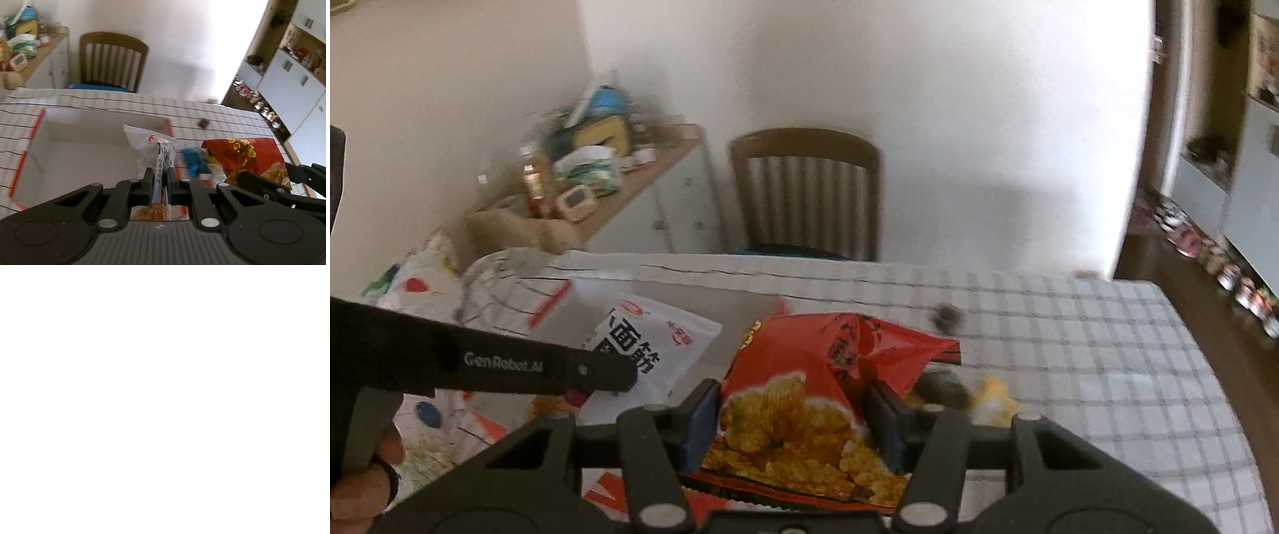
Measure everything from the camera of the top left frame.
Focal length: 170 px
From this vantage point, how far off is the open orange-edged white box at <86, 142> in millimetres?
roughly 378 millimeters
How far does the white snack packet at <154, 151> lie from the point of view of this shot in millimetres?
roughly 141 millimeters
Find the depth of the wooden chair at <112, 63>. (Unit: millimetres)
roughly 1006 millimeters
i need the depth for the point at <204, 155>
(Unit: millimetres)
roughly 415 millimeters
